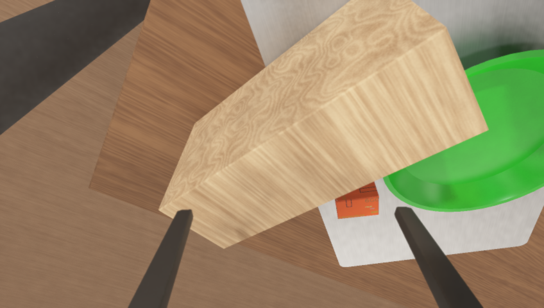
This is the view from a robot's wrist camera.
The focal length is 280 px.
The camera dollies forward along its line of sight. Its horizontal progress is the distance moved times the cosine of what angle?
~49 degrees
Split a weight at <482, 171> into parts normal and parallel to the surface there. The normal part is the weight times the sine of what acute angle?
~90 degrees
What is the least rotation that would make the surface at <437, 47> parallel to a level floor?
~0 degrees
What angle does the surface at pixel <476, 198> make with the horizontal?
~50 degrees
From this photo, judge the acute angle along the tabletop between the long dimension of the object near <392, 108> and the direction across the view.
~40 degrees
